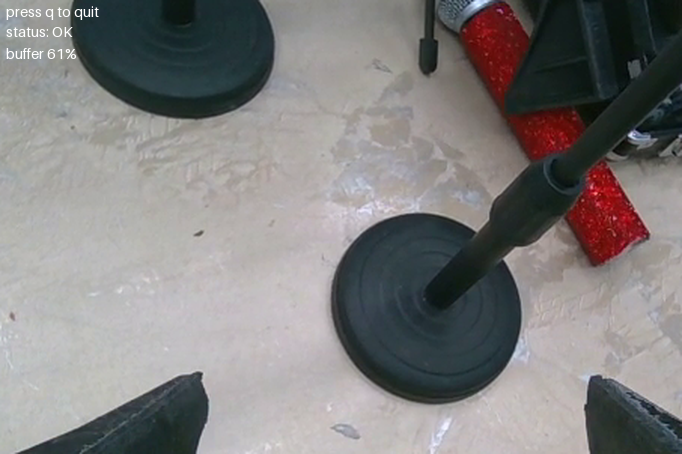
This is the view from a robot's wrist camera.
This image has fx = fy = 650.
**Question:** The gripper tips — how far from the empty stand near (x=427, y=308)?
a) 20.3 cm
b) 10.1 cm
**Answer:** a

